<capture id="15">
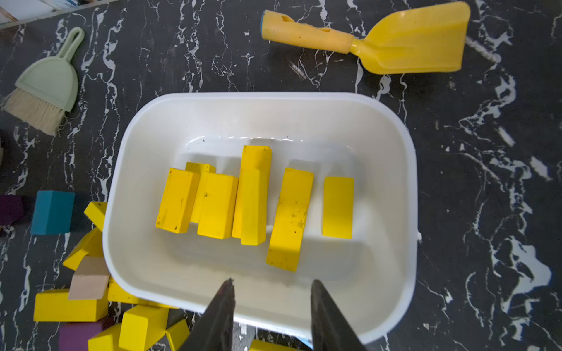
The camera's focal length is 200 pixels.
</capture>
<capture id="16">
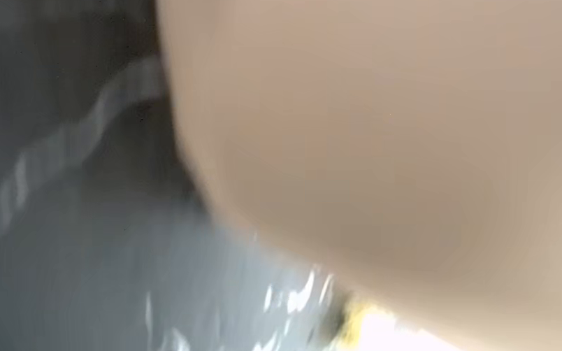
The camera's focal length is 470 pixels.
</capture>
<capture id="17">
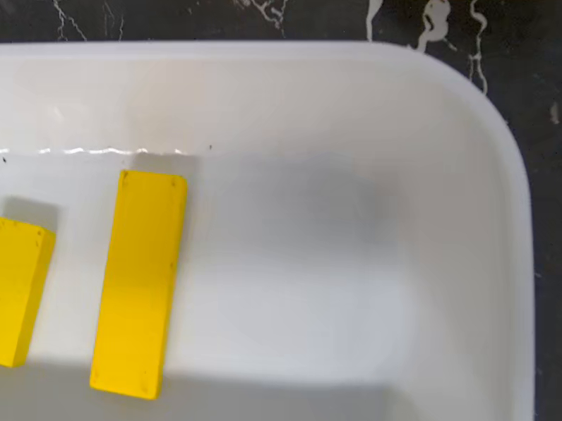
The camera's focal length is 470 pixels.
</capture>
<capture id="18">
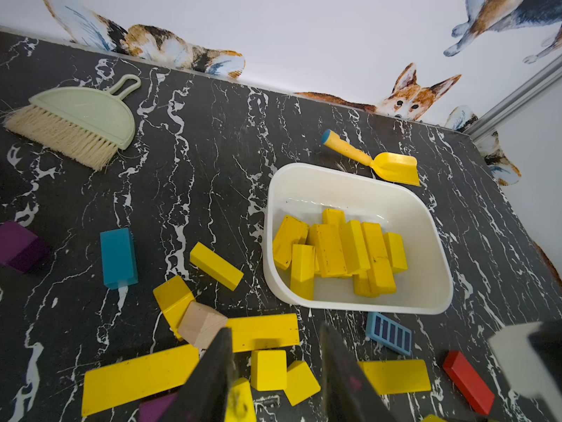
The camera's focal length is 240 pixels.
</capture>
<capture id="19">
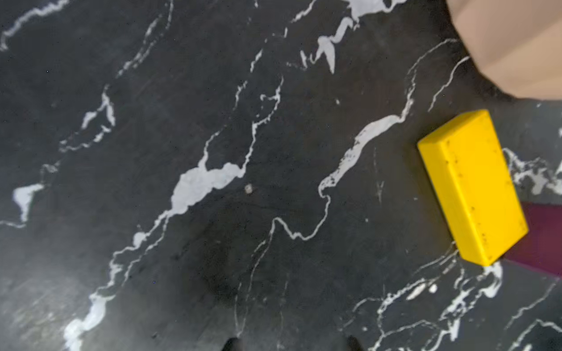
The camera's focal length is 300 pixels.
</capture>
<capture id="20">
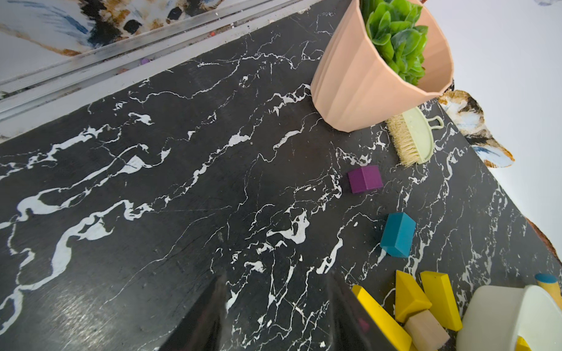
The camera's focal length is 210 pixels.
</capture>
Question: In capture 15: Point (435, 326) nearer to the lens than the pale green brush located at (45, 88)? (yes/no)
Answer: yes

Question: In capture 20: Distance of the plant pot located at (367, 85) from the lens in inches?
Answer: approx. 8 inches

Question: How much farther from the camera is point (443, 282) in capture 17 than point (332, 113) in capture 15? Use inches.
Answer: 1 inch

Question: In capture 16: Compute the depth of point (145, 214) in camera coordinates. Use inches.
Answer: approx. 3 inches

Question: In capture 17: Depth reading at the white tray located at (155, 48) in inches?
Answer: approx. 6 inches

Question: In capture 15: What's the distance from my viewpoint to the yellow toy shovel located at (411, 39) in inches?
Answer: approx. 8 inches

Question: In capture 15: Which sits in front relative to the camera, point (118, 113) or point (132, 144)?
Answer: point (132, 144)

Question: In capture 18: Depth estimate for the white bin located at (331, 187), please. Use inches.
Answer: approx. 13 inches

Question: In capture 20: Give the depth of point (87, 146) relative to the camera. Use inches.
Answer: approx. 8 inches

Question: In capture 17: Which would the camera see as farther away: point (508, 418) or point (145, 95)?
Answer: point (145, 95)

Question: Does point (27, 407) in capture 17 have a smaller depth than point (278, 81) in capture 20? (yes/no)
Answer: yes

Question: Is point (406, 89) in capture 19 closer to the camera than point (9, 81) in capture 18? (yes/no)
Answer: yes

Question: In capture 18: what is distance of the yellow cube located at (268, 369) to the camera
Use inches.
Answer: approx. 9 inches

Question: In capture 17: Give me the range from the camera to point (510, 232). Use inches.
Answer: approx. 7 inches

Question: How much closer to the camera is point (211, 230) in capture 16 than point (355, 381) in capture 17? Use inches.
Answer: 5 inches

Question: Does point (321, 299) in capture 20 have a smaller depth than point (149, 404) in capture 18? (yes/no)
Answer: no

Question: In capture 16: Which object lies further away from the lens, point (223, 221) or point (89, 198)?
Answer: point (223, 221)

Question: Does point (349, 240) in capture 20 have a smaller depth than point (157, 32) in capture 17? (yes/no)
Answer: no

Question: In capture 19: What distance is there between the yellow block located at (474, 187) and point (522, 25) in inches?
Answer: approx. 2 inches

